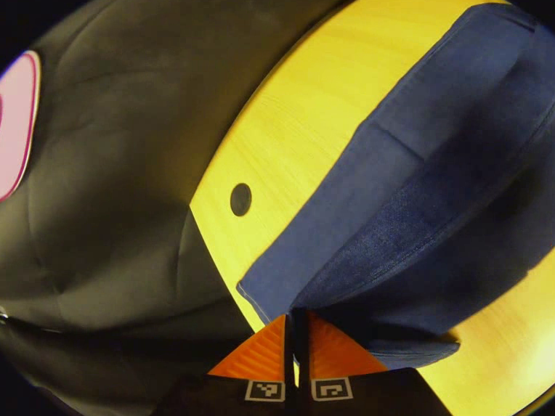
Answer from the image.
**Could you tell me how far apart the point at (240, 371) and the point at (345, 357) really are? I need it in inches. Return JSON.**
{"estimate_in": 1.8}

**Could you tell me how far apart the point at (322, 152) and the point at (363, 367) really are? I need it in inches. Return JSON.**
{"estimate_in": 8.4}

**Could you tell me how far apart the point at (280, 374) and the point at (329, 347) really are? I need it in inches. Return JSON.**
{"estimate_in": 1.2}

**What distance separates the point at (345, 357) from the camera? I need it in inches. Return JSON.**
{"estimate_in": 3.1}

